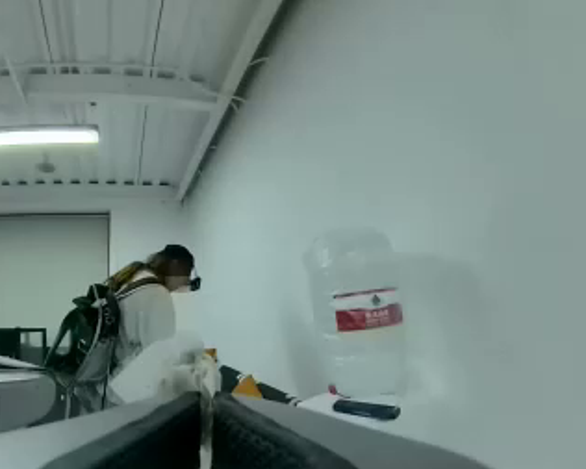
the spot at 6,190 distance from viewpoint ... 2.31 m
the spot at 6,190 / the spot at 399,297 distance ... 4.14 m
farther item, the spot at 399,297 vs the spot at 214,188 ... the spot at 214,188
proximity winner the spot at 210,214 vs the spot at 273,125 ... the spot at 273,125
distance the spot at 128,238 to the spot at 214,188 ... 1.39 m
more distant of the spot at 143,82 / the spot at 128,238 ... the spot at 128,238
